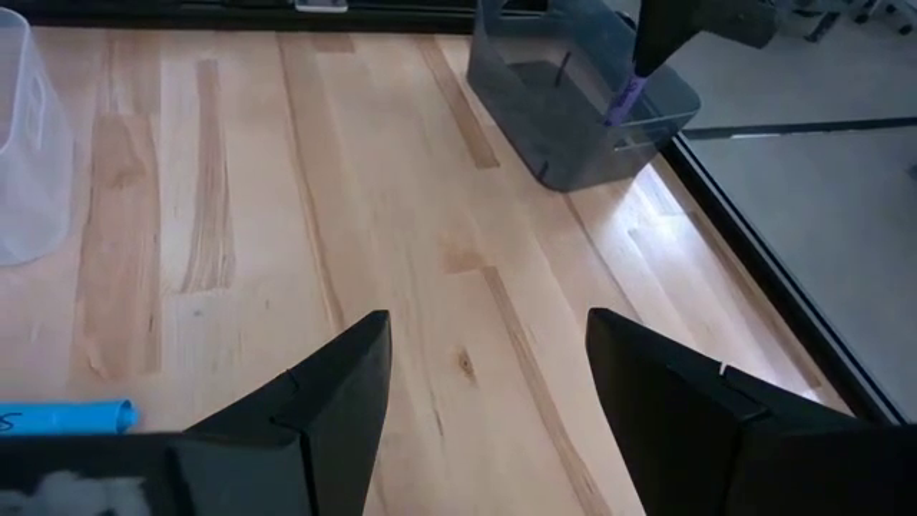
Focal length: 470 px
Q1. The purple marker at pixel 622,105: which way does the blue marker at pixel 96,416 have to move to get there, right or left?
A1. right

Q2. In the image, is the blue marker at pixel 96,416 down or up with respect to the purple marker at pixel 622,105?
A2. down

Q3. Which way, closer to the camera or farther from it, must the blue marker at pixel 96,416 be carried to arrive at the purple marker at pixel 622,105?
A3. farther

